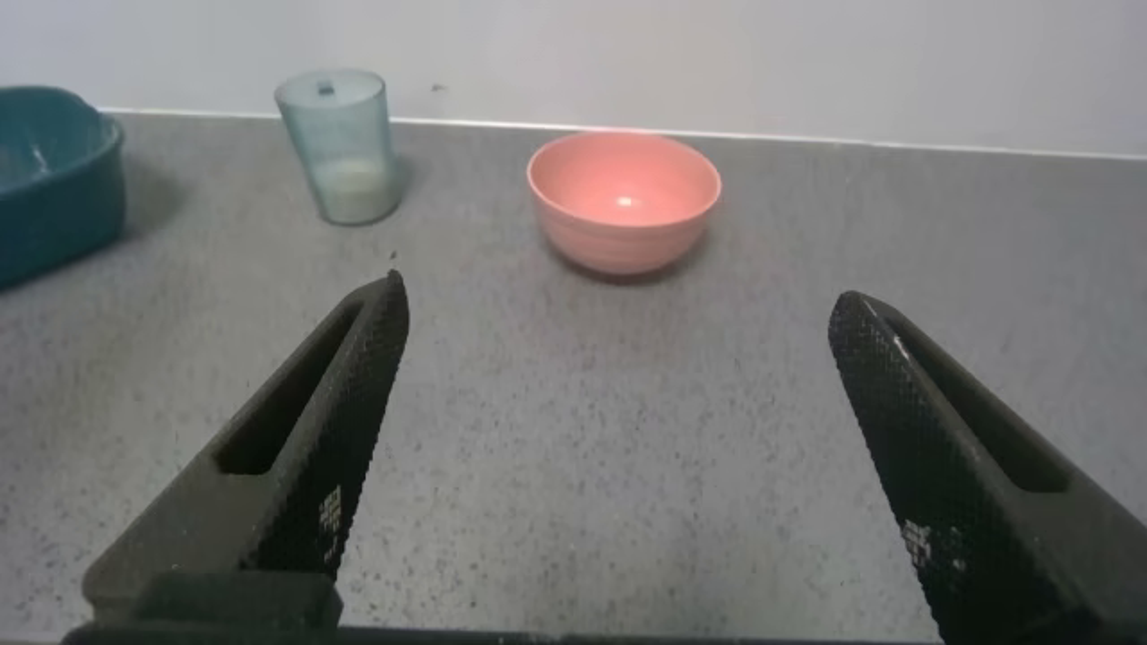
<question>Let's figure out how wide the cup at 337,146 is. Tell me briefly.</question>
<answer>73 mm, roughly.</answer>
<question>How long is the cup at 337,146 at its longest point? Tell me briefly.</question>
<answer>Approximately 132 mm.</answer>
<question>depth from camera for the bowl at 624,199
Tell me briefly.</question>
<answer>Approximately 514 mm.</answer>
<question>Estimate, in the real 3D scene, the distance from the cup at 337,146 to the bowl at 624,199. Tell me briefly.</question>
<answer>Estimated: 239 mm.</answer>
